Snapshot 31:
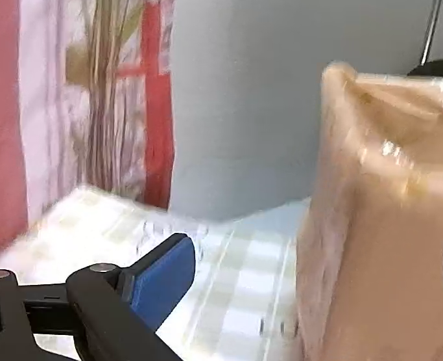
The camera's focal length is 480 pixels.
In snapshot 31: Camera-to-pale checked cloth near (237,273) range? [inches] About 18.8in
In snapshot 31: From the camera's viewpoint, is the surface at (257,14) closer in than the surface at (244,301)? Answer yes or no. No
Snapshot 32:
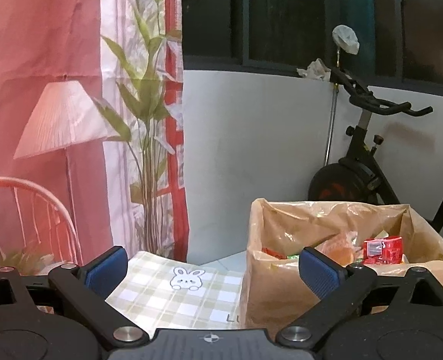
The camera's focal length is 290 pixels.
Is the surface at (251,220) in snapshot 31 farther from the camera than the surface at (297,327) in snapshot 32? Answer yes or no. Yes
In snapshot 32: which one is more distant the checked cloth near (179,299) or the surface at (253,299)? The checked cloth near (179,299)
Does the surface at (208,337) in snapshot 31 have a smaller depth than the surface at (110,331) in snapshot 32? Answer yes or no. No
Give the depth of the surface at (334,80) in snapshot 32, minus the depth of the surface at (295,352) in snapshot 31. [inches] 37.4in
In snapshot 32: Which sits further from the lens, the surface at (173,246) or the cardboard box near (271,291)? The surface at (173,246)
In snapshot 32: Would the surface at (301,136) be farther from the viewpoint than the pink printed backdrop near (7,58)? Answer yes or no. Yes
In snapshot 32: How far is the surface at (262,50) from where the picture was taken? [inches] About 58.3in
